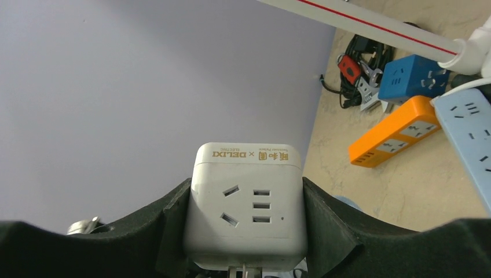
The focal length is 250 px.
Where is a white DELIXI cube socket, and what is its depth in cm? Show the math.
Pixel: (246, 229)
Opposite edges: (245, 263), (247, 143)
Apparent size = √((247 - 245)² + (263 - 143)²) = 120 px
Actual size ≈ 5.8 cm
Depth = focal length · actual size / apparent size = 250 · 5.8 / 120 = 12.1 cm
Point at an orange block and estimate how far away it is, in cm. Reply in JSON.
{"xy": [410, 124], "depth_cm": 33.4}
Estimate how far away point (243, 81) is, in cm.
74.2
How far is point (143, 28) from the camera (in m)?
0.699
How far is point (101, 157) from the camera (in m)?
0.683
